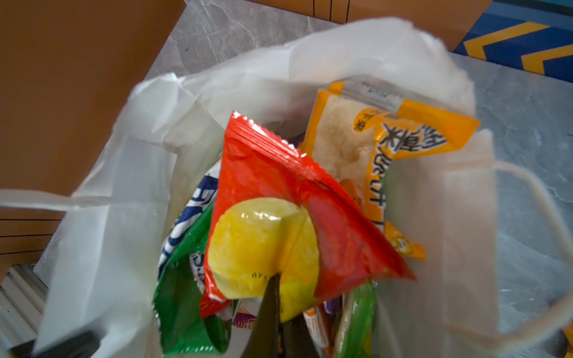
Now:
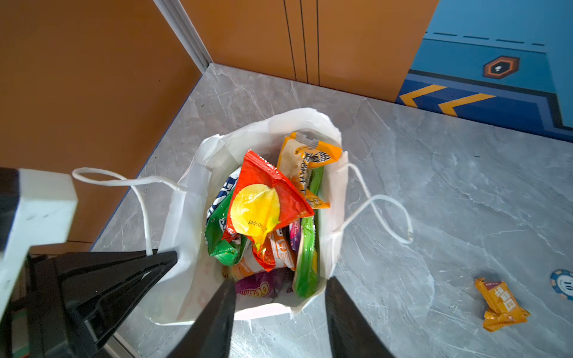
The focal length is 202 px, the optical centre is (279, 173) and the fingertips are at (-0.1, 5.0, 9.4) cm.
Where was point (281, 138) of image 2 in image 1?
[311, 94]
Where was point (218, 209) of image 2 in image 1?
[184, 244]
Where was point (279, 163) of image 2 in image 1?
[310, 149]
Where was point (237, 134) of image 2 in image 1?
[222, 77]
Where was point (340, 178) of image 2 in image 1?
[471, 193]
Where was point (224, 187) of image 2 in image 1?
[194, 199]
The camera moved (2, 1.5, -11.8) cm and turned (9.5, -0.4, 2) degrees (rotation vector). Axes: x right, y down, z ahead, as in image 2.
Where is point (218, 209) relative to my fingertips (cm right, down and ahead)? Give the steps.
Same point in image 1: (184, 244)
Lens distortion: small
Without the rotation = (184, 244) rotated by (-9.5, 0.4, -2) degrees = (182, 288)
Parallax in y = 288 - 209 = 79 px
Pixels from centre = 288 - 173 = 115 px
Depth = (focal length · move down - pixels from centre · move ahead) / parallax = (202 · 1.5 - 115 · (-11.8)) / 79 = (303 - (-1357)) / 79 = 1660 / 79 = 21.0 cm
Right of the camera ≈ -6.4 cm
Down from the camera ≈ 3.5 cm
From the fingertips = (right, down, depth) - fingertips = (-6.4, 3.5, 21.0) - (-0.1, 5.0, 9.4) = (-6.3, -1.5, 11.6) cm
If I closed now, would that point be between the fingertips? no
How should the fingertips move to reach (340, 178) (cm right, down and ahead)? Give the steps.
Same point in image 1: (471, 193)
Lens distortion: small
Without the rotation = (471, 193) rotated by (-9.5, 0.4, -2) degrees = (480, 221)
Parallax in x = 480 - 340 = 140 px
Pixels from centre = 480 - 279 = 201 px
Depth = (focal length · move right - pixels from centre · move ahead) / parallax = (202 · 2 - 201 · (-11.8)) / 140 = (404 - (-2371.8)) / 140 = 2775.8 / 140 = 19.8 cm
Right of the camera = (x - centre x) · depth / focal length = (340 - 279) · 19.8 / 202 = 6.0 cm
Down from the camera = (y - centre y) · depth / focal length = (178 - 173) · 19.8 / 202 = 0.5 cm
From the fingertips = (right, down, depth) - fingertips = (6.0, 0.5, 19.8) - (-0.1, 5.0, 9.4) = (6.1, -4.5, 10.4) cm
If I closed now, would that point be between the fingertips? no
